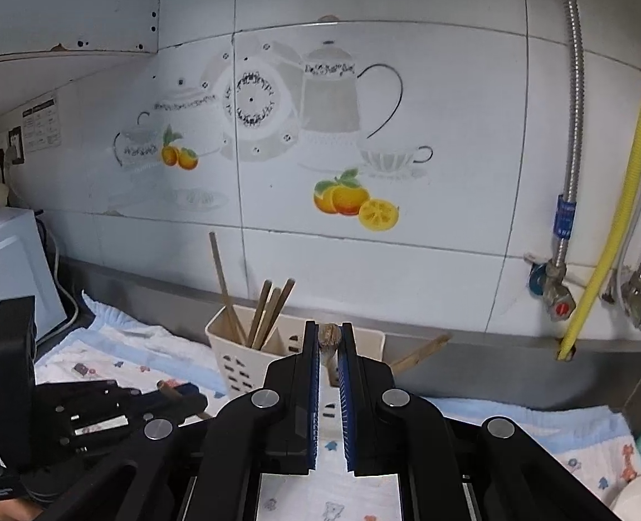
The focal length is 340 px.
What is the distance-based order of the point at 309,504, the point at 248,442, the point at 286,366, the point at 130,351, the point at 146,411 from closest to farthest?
the point at 248,442 < the point at 286,366 < the point at 146,411 < the point at 309,504 < the point at 130,351

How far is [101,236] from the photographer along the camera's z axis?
0.54 meters

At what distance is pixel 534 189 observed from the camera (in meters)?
0.32

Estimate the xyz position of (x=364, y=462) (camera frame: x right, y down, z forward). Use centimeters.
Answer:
(1.0, 4.5, 6.7)

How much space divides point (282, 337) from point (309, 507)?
8.24 inches

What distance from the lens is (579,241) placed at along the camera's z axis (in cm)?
32.0

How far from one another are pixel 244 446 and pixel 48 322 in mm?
717

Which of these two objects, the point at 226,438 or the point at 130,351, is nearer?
the point at 226,438

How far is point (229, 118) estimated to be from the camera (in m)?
0.38

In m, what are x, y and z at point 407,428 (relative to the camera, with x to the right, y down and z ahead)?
(0.019, 0.038, 0.069)

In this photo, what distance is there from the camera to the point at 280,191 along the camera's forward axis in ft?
1.33

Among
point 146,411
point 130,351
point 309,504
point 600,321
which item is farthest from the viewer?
point 130,351

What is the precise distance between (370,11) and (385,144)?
149 millimetres

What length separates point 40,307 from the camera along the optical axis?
506 millimetres

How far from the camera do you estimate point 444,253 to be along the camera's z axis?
380mm

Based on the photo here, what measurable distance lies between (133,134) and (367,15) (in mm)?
362

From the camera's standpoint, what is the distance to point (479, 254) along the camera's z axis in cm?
36.8

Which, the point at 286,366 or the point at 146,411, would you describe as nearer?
the point at 286,366

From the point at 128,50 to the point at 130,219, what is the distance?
0.28 metres

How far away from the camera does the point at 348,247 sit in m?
0.41

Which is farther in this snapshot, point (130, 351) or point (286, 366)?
point (130, 351)

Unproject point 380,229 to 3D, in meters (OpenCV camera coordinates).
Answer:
(0.069, -0.036, 0.391)

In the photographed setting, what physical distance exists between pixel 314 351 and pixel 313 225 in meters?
0.32
